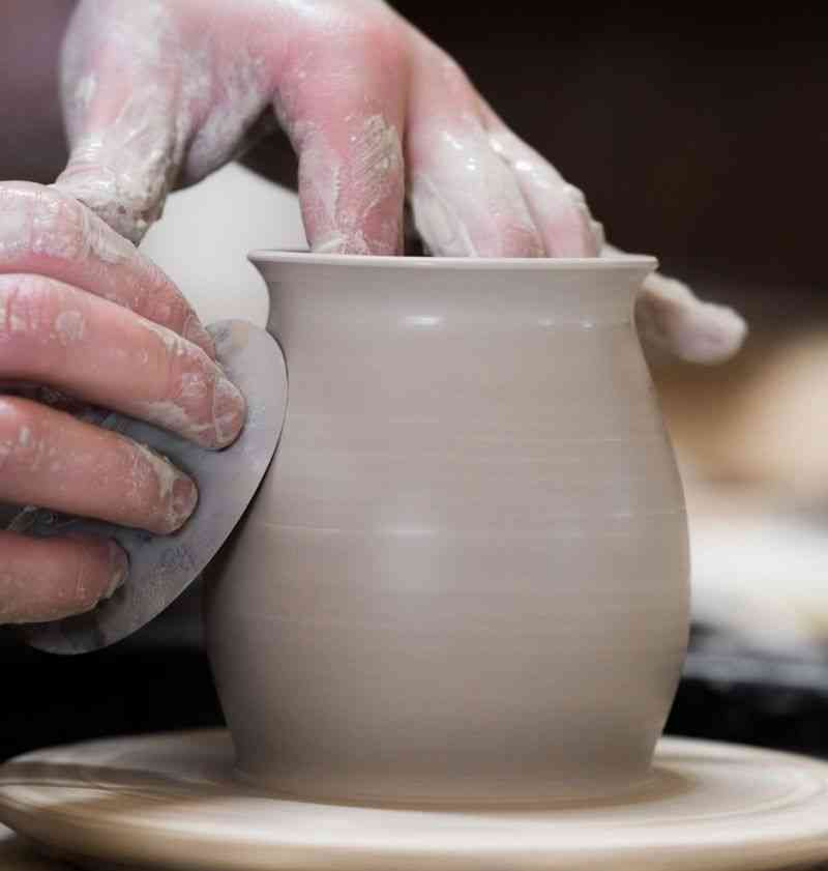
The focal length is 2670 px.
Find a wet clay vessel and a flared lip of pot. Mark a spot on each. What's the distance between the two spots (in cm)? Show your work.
Wet clay vessel: pixel (454, 538), depth ~ 56.0 cm
Flared lip of pot: pixel (455, 261), depth ~ 56.6 cm
Gap in the image plane ~ 5.8 cm
Depth gap = 56.6 - 56.0 = 0.6 cm
Straight-line distance = sqrt(gap in the image plane**2 + depth gap**2) = sqrt(5.8**2 + 0.6**2) = 5.8 cm
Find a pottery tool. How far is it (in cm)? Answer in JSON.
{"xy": [209, 513], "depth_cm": 57.7}
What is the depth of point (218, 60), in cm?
66.2
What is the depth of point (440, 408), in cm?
56.7
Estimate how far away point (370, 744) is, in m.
0.568
